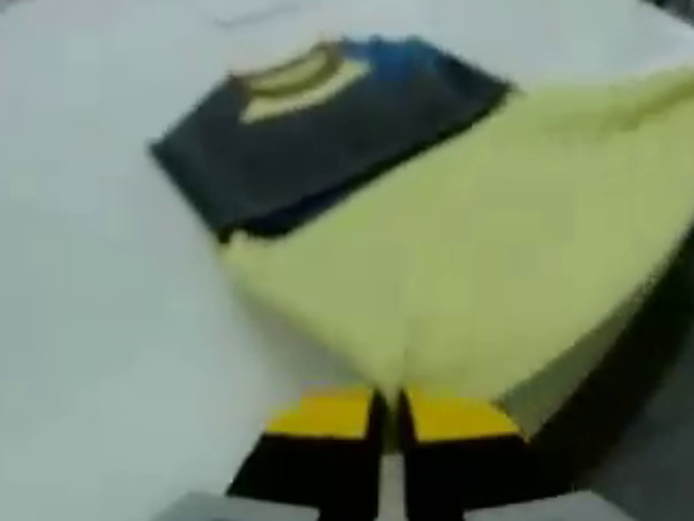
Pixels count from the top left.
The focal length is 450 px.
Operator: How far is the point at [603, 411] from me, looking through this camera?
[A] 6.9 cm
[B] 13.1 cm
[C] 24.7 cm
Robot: C
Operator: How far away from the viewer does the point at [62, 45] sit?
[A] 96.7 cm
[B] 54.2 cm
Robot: B
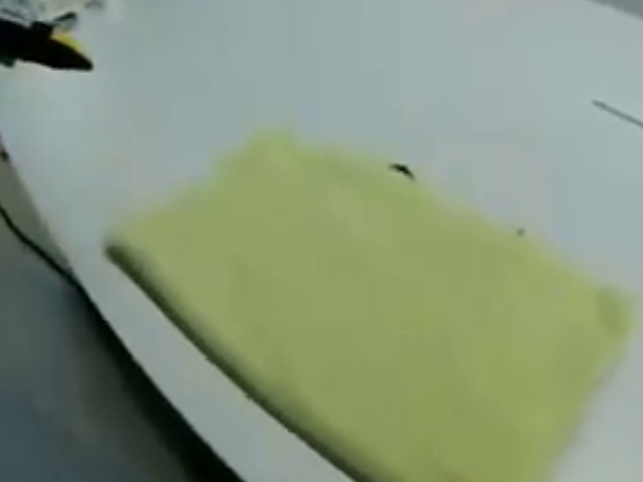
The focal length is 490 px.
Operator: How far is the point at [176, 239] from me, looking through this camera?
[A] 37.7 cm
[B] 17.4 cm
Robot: A
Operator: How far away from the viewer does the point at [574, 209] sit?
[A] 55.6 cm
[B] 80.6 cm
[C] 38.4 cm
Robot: C
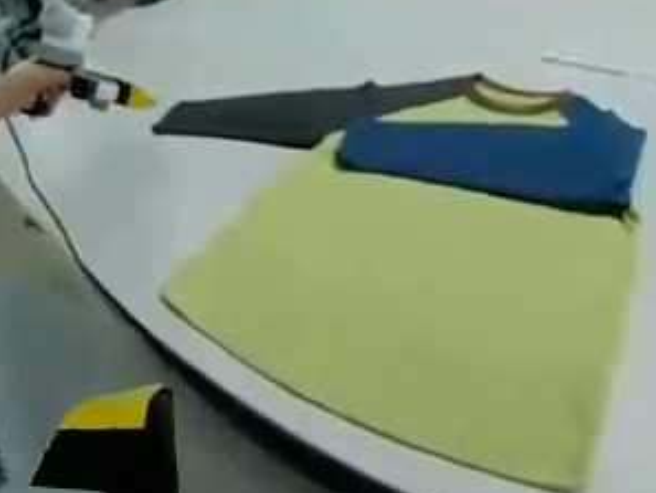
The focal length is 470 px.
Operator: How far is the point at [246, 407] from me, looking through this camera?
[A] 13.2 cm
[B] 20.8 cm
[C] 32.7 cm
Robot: C
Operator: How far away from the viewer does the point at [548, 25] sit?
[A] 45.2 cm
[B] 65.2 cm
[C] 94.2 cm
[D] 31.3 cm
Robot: B
